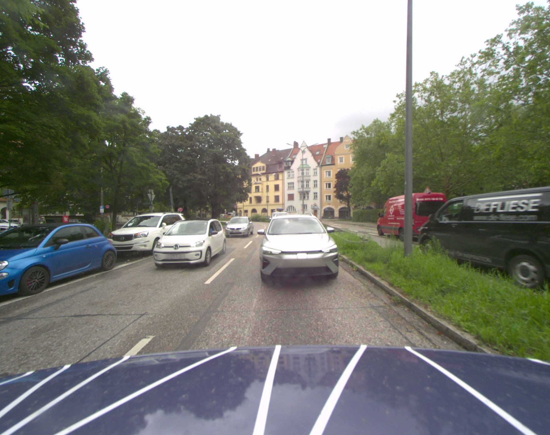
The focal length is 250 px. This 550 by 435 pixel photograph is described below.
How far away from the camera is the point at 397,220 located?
46.8 feet

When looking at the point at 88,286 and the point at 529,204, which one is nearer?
the point at 529,204

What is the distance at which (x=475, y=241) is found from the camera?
5772 mm

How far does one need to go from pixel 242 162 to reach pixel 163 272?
106 feet

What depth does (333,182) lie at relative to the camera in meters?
72.8

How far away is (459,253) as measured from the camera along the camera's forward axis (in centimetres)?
625

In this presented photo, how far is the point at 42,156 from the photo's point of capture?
30.5 ft

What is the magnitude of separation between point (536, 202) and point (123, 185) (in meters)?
20.8

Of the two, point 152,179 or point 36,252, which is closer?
point 36,252

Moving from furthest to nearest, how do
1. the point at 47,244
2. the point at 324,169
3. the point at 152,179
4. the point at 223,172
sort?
the point at 324,169
the point at 223,172
the point at 152,179
the point at 47,244

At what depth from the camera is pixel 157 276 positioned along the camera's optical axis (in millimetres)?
7233

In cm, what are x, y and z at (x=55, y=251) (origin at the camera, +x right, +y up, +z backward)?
(-501, -78, -585)

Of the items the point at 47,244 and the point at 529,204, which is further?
the point at 47,244

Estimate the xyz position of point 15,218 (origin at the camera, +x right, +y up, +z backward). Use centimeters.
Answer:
(-4307, -21, -4261)

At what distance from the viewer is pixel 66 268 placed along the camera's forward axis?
6.13 metres

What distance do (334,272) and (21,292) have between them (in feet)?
20.5

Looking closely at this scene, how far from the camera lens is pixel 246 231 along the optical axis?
17973 millimetres

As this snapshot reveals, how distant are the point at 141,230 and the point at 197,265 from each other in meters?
4.89

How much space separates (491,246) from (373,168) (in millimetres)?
31096

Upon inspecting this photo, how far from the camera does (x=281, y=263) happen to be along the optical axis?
5.00m

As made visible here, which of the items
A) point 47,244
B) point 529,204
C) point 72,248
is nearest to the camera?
point 529,204

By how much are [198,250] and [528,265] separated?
764 centimetres

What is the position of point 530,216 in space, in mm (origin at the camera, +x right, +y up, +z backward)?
(4745, 18, -4609)
